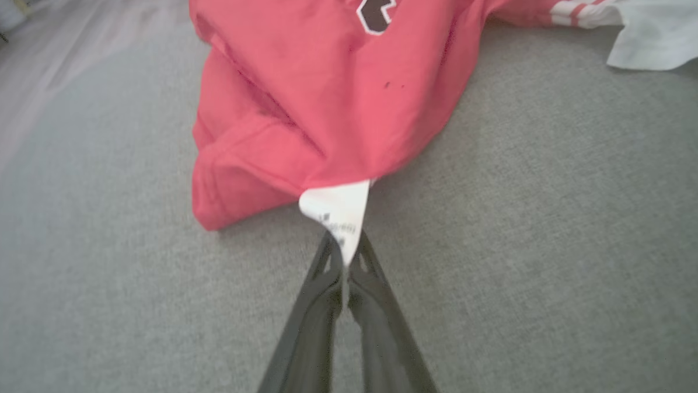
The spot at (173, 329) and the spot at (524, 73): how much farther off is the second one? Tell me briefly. About 3.8 cm further away.
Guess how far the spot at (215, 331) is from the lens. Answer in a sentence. I'd say 11.7 cm.
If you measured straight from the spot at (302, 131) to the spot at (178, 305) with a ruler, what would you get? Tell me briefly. 9.8 cm or so.
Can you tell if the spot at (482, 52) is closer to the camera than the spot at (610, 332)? No
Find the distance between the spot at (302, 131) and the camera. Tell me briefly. Somewhere near 13.4 cm.
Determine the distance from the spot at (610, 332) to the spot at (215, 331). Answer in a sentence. I get 15.6 cm.
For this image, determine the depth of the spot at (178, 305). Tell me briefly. Around 12.5 cm.
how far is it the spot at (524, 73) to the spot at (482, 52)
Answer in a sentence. I'd say 2.8 cm.
